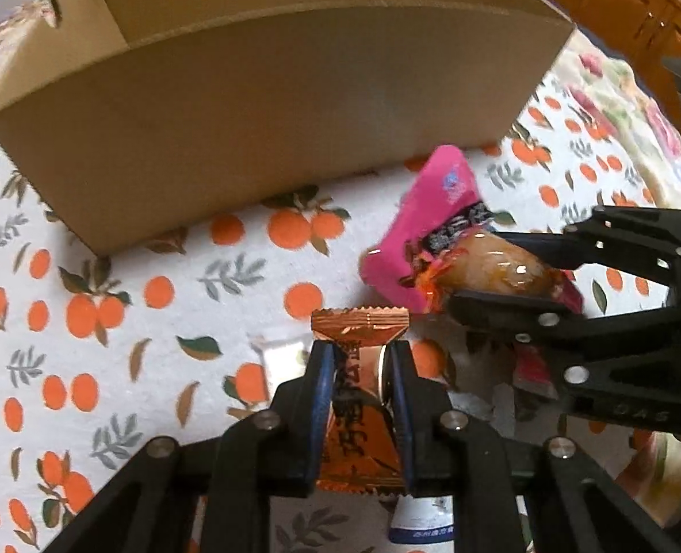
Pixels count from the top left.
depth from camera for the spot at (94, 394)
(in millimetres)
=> 149 millimetres
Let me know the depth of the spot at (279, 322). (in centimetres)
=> 17.9 centimetres
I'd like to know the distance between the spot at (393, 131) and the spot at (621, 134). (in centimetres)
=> 36.6 centimetres
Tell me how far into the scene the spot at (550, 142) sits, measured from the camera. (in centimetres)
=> 26.7 centimetres
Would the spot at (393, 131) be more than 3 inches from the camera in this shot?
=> yes
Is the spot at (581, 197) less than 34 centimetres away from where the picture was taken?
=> yes
